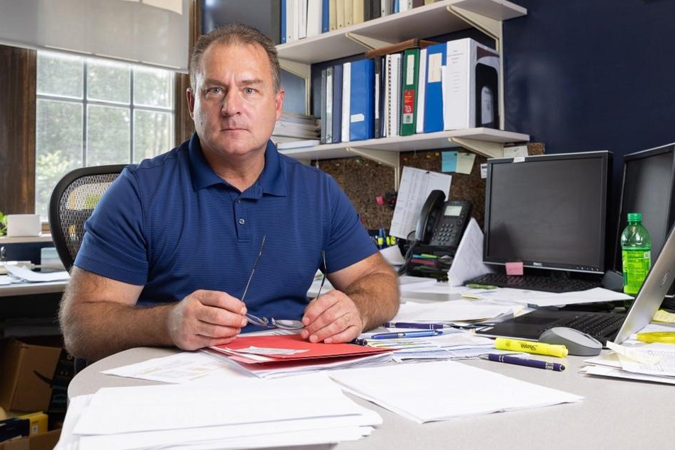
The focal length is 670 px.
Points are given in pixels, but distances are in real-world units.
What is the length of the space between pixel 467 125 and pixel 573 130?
0.33 m

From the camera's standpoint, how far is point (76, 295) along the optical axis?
126 centimetres

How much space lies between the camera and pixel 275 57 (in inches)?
61.0

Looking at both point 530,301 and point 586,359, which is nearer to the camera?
point 586,359

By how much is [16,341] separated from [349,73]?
5.10 feet

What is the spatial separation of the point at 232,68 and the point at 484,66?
1050 millimetres

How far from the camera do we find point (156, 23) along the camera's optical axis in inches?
133

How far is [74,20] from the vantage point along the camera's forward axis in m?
3.08

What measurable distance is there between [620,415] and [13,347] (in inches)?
89.4

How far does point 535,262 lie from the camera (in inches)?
80.1

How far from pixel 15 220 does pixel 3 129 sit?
16.2 inches

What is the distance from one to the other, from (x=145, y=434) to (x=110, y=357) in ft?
1.38

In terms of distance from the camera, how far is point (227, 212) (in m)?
1.41

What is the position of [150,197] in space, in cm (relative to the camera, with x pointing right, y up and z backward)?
(-38, 6, -136)

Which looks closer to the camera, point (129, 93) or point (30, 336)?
point (30, 336)

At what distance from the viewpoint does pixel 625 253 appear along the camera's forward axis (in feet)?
5.23

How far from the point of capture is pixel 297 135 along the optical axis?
108 inches

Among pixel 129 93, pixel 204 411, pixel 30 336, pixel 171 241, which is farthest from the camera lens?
pixel 129 93

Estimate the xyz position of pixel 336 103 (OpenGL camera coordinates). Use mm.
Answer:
(-6, 474, -2596)

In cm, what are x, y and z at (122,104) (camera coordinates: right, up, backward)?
(-108, 61, -334)

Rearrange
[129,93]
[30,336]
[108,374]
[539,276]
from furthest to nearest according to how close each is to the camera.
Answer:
1. [129,93]
2. [30,336]
3. [539,276]
4. [108,374]

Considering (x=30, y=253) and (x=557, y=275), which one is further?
(x=30, y=253)

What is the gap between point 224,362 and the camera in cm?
95
